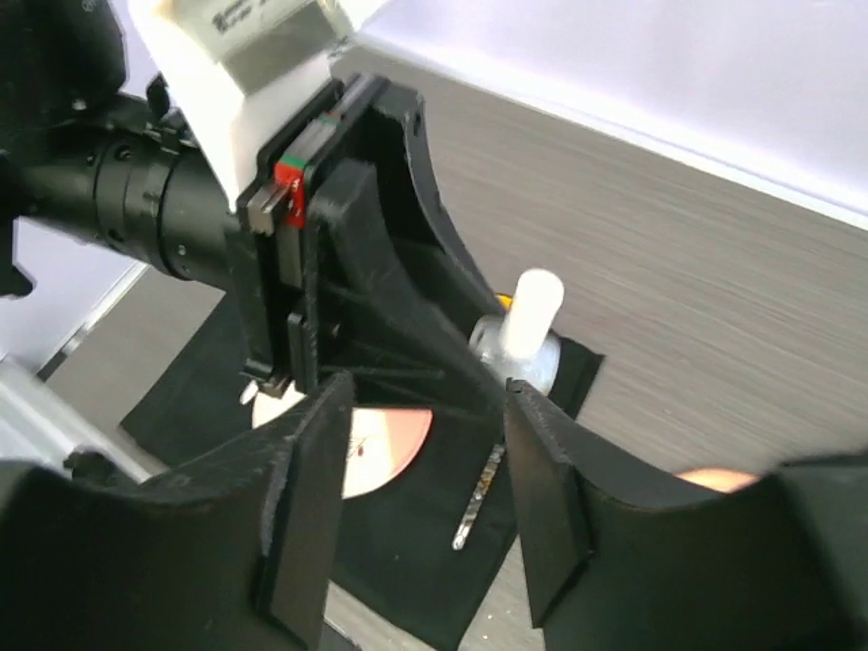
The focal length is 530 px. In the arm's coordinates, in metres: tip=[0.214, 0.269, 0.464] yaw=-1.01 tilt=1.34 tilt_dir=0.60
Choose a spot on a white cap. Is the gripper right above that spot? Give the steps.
White cap: pixel (537, 299)
Spot straight below the gripper: (492, 534)
Gap right in the picture ≈ 0.034 m
Gap up in the picture ≈ 0.033 m
Picture right, in the arm's axes = (cos(yaw), sin(yaw)) = (cos(-1.01), sin(-1.01)) = (0.532, -0.847)
Picture up, in the arm's axes = (-sin(yaw), cos(yaw)) = (0.847, 0.532)
Move = gap right · picture right + gap up · picture up = 0.034 · (0.532, -0.847) + 0.033 · (0.847, 0.532) = (0.046, -0.011) m
Target = tip + move = (0.214, 0.269) + (0.046, -0.011) = (0.260, 0.258) m
Length of the move = √(0.046² + (-0.011)²) = 0.047 m
Lined up (within 0.02 m)? 0.047 ≥ 0.02, so no
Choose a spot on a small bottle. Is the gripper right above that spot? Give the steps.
Small bottle: pixel (517, 345)
Spot straight below the gripper: (492, 534)
Gap right in the picture ≈ 0.027 m
Gap up in the picture ≈ 0.026 m
Picture right, in the arm's axes = (cos(yaw), sin(yaw)) = (cos(-1.01), sin(-1.01)) = (0.532, -0.847)
Picture up, in the arm's axes = (-sin(yaw), cos(yaw)) = (0.847, 0.532)
Move = gap right · picture right + gap up · picture up = 0.027 · (0.532, -0.847) + 0.026 · (0.847, 0.532) = (0.036, -0.009) m
Target = tip + move = (0.214, 0.269) + (0.036, -0.009) = (0.250, 0.260) m
Length of the move = √(0.036² + (-0.009)²) = 0.037 m
Lined up (within 0.02 m)? 0.037 ≥ 0.02, so no
